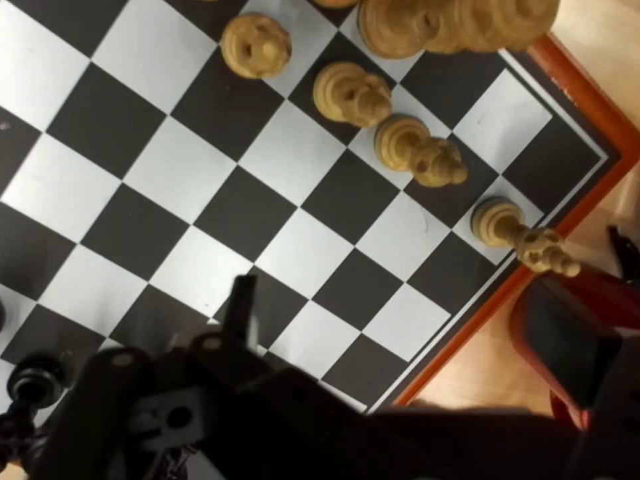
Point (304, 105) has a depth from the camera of 23.7 cm.
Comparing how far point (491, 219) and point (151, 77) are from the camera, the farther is point (491, 219).
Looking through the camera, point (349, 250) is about 27.1 cm away.
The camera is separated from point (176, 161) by 23.4 cm.
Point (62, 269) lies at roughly 24.3 cm from the camera.
